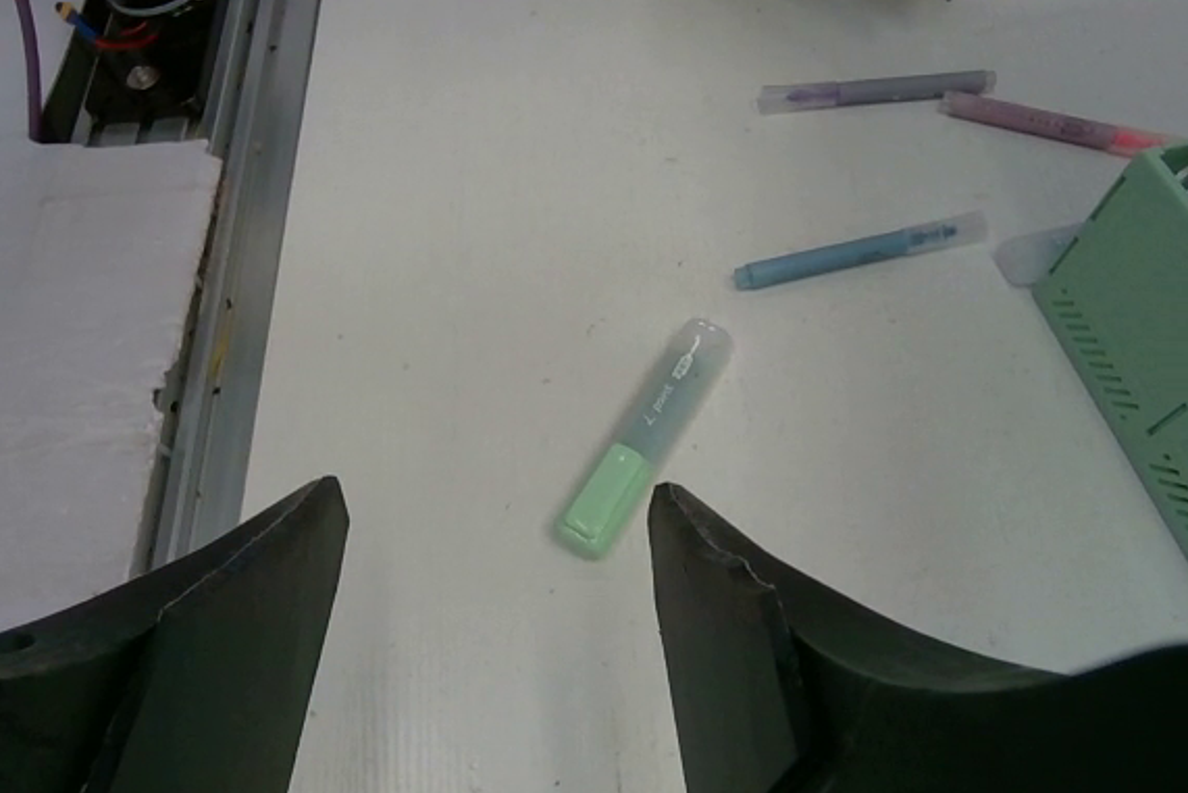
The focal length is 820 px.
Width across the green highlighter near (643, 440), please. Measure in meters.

0.023 m

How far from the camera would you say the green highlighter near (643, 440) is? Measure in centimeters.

33.8 cm

